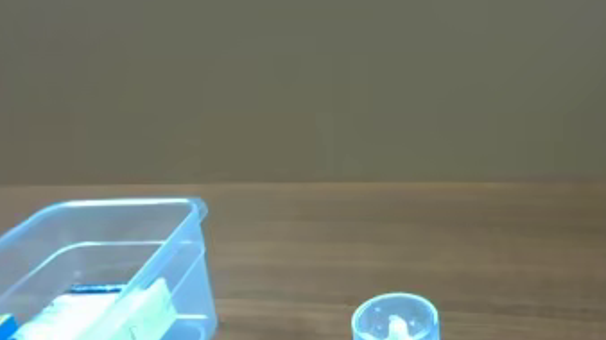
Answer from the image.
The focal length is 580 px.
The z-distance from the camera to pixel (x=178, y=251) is 36.1 centimetres.
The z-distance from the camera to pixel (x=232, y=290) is 47.7 centimetres.
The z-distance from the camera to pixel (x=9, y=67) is 72.7 centimetres.
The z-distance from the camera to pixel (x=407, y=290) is 43.5 centimetres.
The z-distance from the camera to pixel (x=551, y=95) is 53.3 centimetres.
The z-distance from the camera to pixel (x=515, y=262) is 44.4 centimetres.
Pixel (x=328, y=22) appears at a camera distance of 57.4 centimetres.
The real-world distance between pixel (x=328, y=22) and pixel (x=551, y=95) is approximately 22.4 centimetres.
